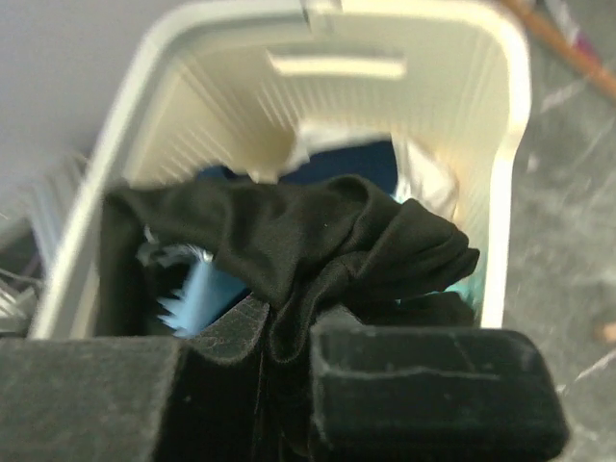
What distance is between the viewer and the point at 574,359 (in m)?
0.334

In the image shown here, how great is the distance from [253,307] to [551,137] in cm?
41.0

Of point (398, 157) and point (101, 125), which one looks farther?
point (101, 125)

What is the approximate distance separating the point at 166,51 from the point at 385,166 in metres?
0.204

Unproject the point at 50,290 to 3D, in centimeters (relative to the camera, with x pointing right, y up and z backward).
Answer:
(-16.5, -3.9, -23.4)

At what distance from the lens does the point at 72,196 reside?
512mm

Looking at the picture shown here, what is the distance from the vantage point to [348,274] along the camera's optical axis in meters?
0.115

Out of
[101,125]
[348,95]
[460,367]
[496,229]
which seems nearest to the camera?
[460,367]

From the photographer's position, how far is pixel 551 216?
37.1cm

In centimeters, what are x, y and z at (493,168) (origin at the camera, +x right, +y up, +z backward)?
(11.3, 3.8, -23.9)

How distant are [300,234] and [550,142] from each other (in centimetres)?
38.1

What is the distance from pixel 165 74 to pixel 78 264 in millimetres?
155

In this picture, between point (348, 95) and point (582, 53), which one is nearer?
point (348, 95)

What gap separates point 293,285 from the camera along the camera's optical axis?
11.0 centimetres

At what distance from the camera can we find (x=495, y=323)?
213 mm

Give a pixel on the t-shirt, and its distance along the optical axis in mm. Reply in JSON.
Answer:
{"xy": [318, 242], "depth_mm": 119}

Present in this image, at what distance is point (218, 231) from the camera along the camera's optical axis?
0.423ft

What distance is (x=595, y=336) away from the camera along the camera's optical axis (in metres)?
0.335
